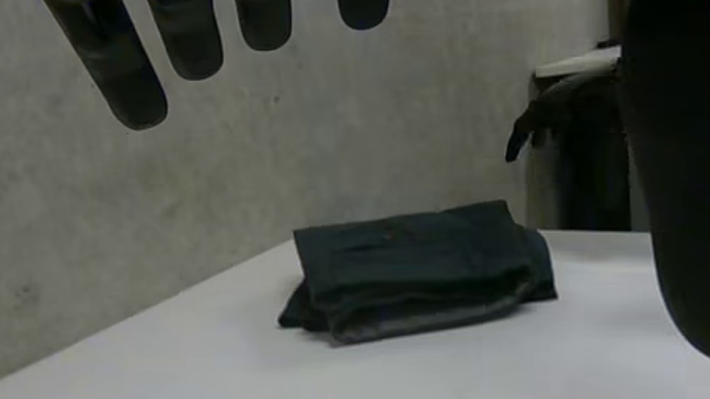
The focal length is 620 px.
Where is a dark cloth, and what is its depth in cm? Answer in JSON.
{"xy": [408, 274], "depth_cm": 54.7}
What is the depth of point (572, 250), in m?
0.69
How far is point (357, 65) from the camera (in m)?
1.09
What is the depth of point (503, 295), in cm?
54.7
